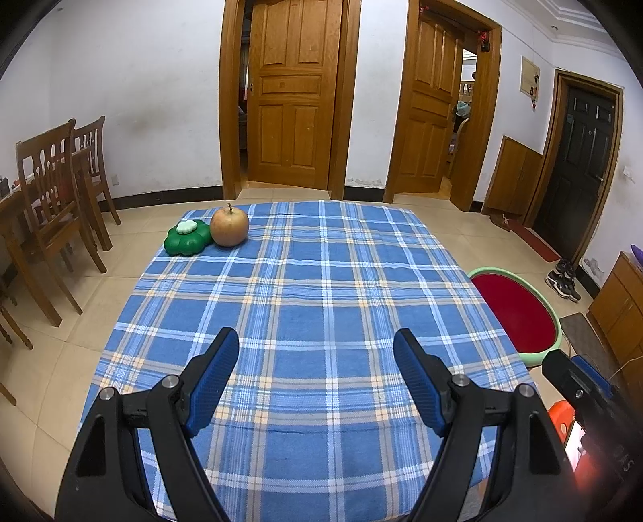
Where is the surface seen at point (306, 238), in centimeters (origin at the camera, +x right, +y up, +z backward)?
(-2.3, 4.8, -43.7)

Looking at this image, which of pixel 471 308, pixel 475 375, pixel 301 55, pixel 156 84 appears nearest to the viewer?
pixel 475 375

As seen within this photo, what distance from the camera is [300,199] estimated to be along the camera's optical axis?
6.417 feet

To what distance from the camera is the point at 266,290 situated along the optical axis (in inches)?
12.92

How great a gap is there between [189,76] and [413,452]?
2142mm

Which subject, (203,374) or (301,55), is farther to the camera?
(301,55)

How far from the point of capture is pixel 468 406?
0.189 ft

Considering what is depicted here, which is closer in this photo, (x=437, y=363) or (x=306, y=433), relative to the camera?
(x=437, y=363)

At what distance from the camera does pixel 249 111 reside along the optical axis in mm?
1844

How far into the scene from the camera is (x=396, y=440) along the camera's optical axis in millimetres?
177

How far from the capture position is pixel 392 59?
128.9cm

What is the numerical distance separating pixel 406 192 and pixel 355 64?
4.497ft

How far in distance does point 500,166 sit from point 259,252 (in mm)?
2559

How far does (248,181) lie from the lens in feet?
7.373

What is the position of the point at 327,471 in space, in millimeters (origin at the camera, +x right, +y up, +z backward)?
(7, -173, -154)

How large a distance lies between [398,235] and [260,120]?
1.979 metres

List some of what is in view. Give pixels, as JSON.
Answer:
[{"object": "wall plaque", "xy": [531, 78]}]

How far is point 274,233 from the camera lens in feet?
1.465
